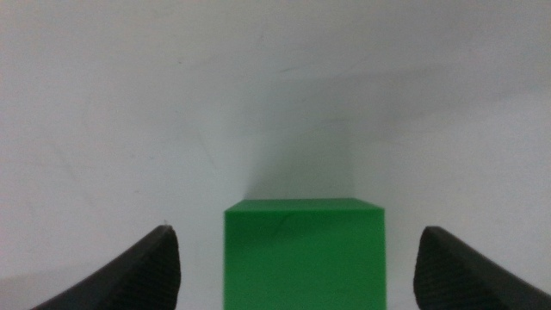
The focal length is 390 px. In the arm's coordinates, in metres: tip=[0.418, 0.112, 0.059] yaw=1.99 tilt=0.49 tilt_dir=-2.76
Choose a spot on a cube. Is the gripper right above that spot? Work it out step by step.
Cube: pixel (302, 253)
Going straight down, the gripper lands at: (293, 262)
Gap right in the image ~ 0.003 m
Gap up in the image ~ 0.003 m
Image right, in the arm's axes = (cos(yaw), sin(yaw)) = (cos(1.99), sin(1.99)) = (-0.407, 0.913)
Image up, in the arm's axes = (-sin(yaw), cos(yaw)) = (-0.913, -0.407)
Move = gap right * image right + gap up * image up = 0.003 * (-0.407, 0.913) + 0.003 * (-0.913, -0.407) = (-0.004, 0.002) m
New position = tip + move = (0.418, 0.112) + (-0.004, 0.002) = (0.414, 0.114) m
Distance to move = sqrt((-0.004)**2 + 0.002**2) = 0.004 m
Lined up (within 0.02 m)? 0.004 < 0.02, so yes
